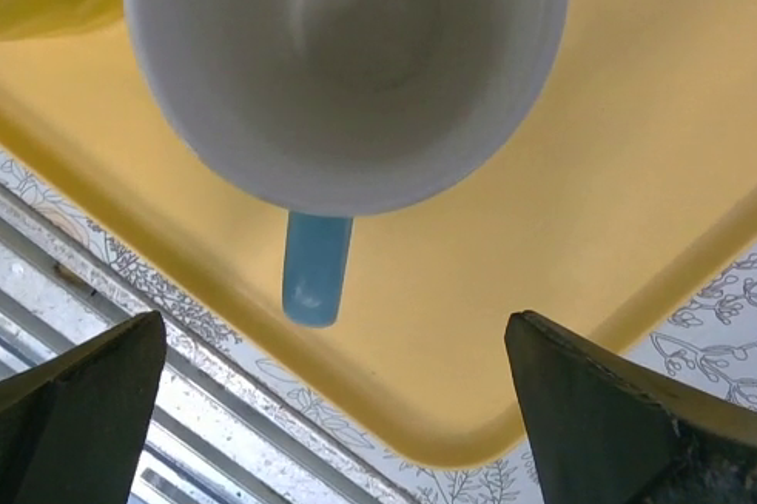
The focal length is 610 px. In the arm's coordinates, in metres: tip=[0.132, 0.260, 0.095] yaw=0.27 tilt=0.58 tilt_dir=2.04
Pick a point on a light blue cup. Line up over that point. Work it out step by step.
Light blue cup: at (344, 36)
Going straight down, the gripper lands at: (367, 232)
Gap right in the picture ≈ -0.006 m
Gap up in the picture ≈ 0.070 m
Picture right, in the arm's axes = (cos(yaw), sin(yaw)) = (cos(0.27), sin(0.27)) = (0.964, 0.267)
Picture up, in the arm's axes = (-sin(yaw), cos(yaw)) = (-0.267, 0.964)
Move = gap right · picture right + gap up · picture up = -0.006 · (0.964, 0.267) + 0.070 · (-0.267, 0.964) = (-0.024, 0.066) m
Goal = tip + move = (0.132, 0.260) + (-0.024, 0.066) = (0.108, 0.326) m
Distance to move = √((-0.024)² + 0.066²) = 0.070 m
Already lined up (within 0.02 m)? 0.070 ≥ 0.02, so no
